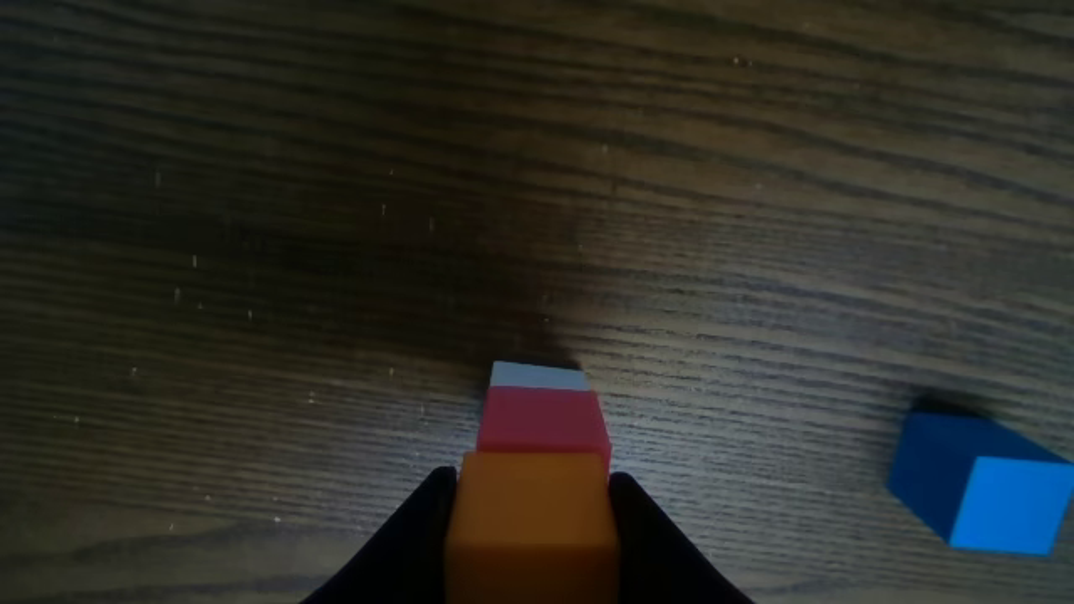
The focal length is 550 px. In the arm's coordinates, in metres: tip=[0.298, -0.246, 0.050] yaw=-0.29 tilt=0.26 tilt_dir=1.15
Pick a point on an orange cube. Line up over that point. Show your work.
Orange cube: at (532, 536)
Going straight down, the gripper lands at: (527, 503)
Gap right in the picture ≈ 0.000 m
Gap up in the picture ≈ 0.004 m
Picture right, in the arm's axes = (cos(yaw), sin(yaw)) = (cos(-0.29), sin(-0.29)) = (0.958, -0.286)
Picture up, in the arm's axes = (-sin(yaw), cos(yaw)) = (0.286, 0.958)
Move = gap right × picture right + gap up × picture up = 0.000 × (0.958, -0.286) + 0.004 × (0.286, 0.958) = (0.001, 0.004) m
Target = tip + move = (0.298, -0.246) + (0.001, 0.004) = (0.299, -0.242) m
Length of the move = √(0.001² + 0.004²) = 0.004 m
Lined up before the move (within 0.02 m)? 0.004 < 0.02, so yes
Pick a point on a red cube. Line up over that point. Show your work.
Red cube: at (544, 418)
Going straight down, the gripper lands at: (527, 503)
Gap right in the picture ≈ 0.003 m
Gap up in the picture ≈ 0.007 m
Picture right, in the arm's axes = (cos(yaw), sin(yaw)) = (cos(-0.29), sin(-0.29)) = (0.958, -0.286)
Picture up, in the arm's axes = (-sin(yaw), cos(yaw)) = (0.286, 0.958)
Move = gap right × picture right + gap up × picture up = 0.003 × (0.958, -0.286) + 0.007 × (0.286, 0.958) = (0.005, 0.006) m
Target = tip + move = (0.298, -0.246) + (0.005, 0.006) = (0.303, -0.240) m
Length of the move = √(0.005² + 0.006²) = 0.008 m
Lined up before the move (within 0.02 m)? 0.008 < 0.02, so yes
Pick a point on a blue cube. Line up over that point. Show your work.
Blue cube: at (984, 484)
Going straight down, the gripper lands at: (527, 503)
Gap right in the picture ≈ 0.115 m
Gap up in the picture ≈ -0.014 m, after correcting for the viewing angle (in raw pixels, the point is above the landing spot)
Picture right, in the arm's axes = (cos(yaw), sin(yaw)) = (cos(-0.29), sin(-0.29)) = (0.958, -0.286)
Picture up, in the arm's axes = (-sin(yaw), cos(yaw)) = (0.286, 0.958)
Move = gap right × picture right + gap up × picture up = 0.115 × (0.958, -0.286) + (-0.014) × (0.286, 0.958) = (0.106, -0.046) m
Target = tip + move = (0.298, -0.246) + (0.106, -0.046) = (0.404, -0.292) m
Length of the move = √(0.106² + (-0.046)²) = 0.116 m
Lined up before the move (within 0.02 m)? 0.116 ≥ 0.02, so no
